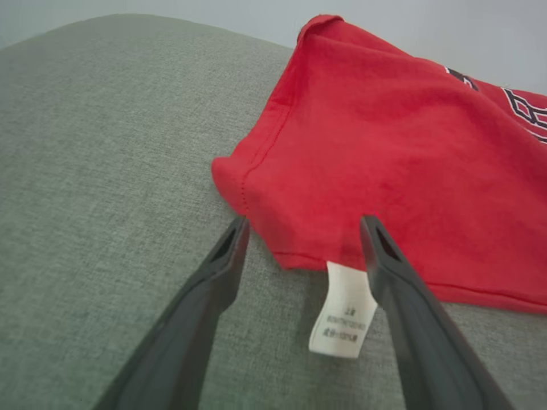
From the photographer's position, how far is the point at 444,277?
124 mm

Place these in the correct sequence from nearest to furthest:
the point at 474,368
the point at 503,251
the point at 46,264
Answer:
the point at 474,368
the point at 46,264
the point at 503,251

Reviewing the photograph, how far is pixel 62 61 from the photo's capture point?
21.9 cm

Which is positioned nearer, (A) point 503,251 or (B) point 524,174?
(A) point 503,251

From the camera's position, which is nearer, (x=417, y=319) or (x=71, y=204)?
(x=417, y=319)

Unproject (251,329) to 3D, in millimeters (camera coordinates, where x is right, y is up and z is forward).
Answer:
(-8, -47, 104)

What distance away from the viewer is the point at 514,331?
0.111 m

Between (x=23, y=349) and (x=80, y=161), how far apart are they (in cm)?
8.9

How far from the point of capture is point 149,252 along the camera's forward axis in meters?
0.118

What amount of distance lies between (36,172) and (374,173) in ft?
0.553

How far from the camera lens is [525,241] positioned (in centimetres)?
13.5

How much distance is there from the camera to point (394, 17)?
16.81 inches

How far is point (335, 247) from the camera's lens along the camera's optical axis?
125 millimetres

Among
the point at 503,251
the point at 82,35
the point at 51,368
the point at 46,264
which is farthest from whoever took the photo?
the point at 82,35

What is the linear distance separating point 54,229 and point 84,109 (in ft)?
0.296

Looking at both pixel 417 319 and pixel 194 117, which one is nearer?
pixel 417 319

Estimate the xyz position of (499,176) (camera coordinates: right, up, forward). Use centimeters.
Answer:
(14.0, 1.8, 15.6)

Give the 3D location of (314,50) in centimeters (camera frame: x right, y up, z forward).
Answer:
(3.1, 11.7, 20.8)

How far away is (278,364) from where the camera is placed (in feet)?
0.319

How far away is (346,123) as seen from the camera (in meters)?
0.178

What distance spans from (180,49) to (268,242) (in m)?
0.219

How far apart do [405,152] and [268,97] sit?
110 mm

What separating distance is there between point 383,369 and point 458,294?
0.055 metres
